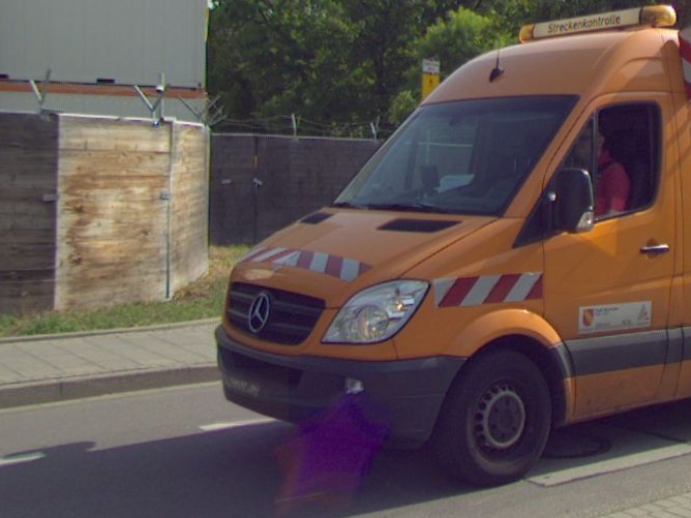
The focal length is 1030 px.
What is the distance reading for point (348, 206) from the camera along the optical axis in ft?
21.4

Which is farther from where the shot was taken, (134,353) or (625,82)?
(134,353)

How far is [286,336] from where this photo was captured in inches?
225

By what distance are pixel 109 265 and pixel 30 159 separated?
1.46 meters

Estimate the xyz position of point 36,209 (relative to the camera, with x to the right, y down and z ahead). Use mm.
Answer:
(-3128, -515, 11015)

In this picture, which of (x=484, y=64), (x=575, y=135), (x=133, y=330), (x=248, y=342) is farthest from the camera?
(x=133, y=330)

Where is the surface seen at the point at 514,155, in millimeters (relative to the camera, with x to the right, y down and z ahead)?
(1276, -744, 7572)

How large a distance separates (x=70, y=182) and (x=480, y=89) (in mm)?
5970

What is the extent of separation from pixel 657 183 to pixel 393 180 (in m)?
1.72

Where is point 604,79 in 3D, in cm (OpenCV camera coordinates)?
(153, -102, 587)

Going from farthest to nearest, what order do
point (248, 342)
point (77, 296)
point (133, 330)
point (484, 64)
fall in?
point (77, 296)
point (133, 330)
point (484, 64)
point (248, 342)

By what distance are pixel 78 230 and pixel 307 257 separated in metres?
5.94

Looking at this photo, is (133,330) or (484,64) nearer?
(484,64)

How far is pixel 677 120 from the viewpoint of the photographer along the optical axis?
612cm

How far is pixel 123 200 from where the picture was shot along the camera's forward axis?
465 inches

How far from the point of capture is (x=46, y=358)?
340 inches

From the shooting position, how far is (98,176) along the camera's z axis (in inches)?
453

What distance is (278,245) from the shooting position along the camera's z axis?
6.37m

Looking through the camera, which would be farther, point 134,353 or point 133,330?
point 133,330

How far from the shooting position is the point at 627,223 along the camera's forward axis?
5834mm

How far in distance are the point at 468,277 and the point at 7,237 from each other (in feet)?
22.9

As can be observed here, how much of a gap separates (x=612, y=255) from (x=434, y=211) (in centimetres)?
106

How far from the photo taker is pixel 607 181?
18.8ft
